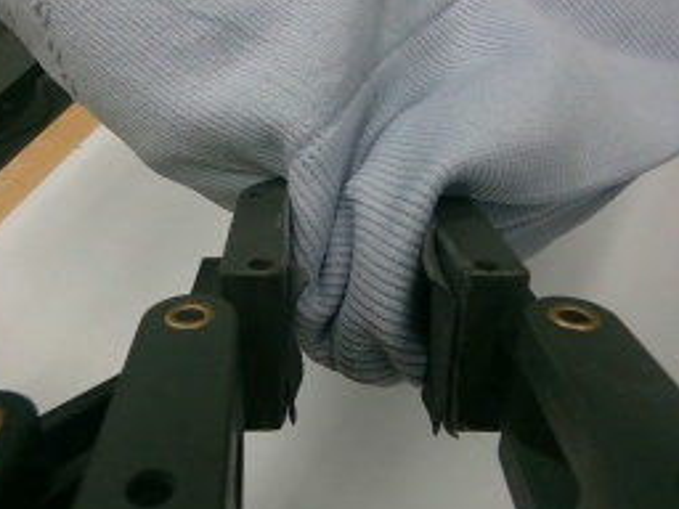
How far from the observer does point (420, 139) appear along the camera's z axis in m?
0.106

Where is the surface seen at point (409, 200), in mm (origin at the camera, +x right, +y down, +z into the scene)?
(12, -9, 100)

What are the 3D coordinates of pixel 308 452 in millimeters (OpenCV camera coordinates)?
(-12, 75, 219)

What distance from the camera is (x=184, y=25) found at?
0.106 m

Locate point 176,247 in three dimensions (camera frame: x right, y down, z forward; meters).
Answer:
(-0.089, -0.004, 0.310)

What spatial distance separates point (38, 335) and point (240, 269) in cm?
26.6

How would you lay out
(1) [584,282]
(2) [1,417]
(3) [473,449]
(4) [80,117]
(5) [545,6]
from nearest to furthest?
1. (2) [1,417]
2. (5) [545,6]
3. (3) [473,449]
4. (1) [584,282]
5. (4) [80,117]

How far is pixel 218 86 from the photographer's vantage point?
106 millimetres

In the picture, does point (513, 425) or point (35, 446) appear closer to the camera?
point (35, 446)

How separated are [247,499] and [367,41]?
172mm

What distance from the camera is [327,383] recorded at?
0.769 ft

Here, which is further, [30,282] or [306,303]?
[30,282]

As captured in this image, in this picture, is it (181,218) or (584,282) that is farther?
(181,218)

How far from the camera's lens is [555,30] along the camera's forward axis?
0.412 feet

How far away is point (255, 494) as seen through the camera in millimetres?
213

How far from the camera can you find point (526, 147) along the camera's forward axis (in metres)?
0.106

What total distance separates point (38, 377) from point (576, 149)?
10.60 inches

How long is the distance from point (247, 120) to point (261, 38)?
0.016 meters

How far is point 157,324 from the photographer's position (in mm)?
72

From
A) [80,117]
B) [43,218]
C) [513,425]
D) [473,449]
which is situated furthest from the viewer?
[80,117]

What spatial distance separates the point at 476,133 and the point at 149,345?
0.224ft

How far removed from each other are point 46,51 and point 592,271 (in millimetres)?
206

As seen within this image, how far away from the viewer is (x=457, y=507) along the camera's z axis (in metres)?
0.193
